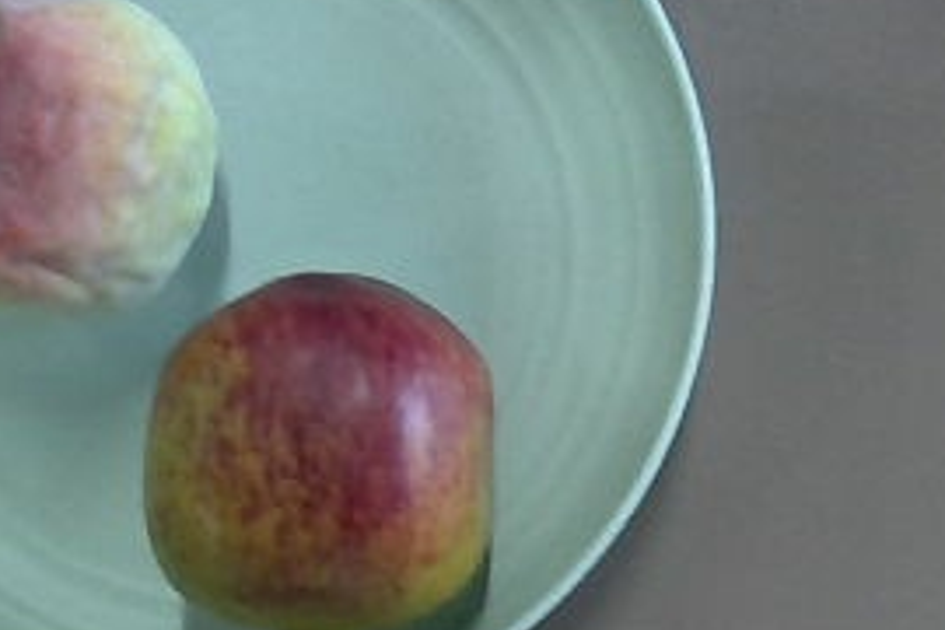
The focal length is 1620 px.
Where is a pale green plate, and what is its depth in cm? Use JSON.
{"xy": [435, 47], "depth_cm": 38.0}
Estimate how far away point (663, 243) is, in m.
0.360
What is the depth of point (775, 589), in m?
0.376
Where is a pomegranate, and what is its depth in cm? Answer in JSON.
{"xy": [320, 442], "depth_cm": 30.7}
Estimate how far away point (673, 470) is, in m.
0.379
